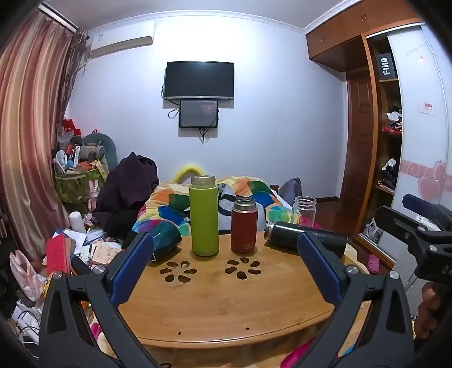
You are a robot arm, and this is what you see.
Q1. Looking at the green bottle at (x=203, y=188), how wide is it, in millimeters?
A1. Approximately 60 mm.

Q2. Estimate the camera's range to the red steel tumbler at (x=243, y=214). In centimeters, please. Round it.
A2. It's about 37 cm away.

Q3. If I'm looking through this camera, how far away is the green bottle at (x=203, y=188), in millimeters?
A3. Somewhere near 350 mm.

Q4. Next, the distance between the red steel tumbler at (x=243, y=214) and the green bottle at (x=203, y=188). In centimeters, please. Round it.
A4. Around 10 cm.

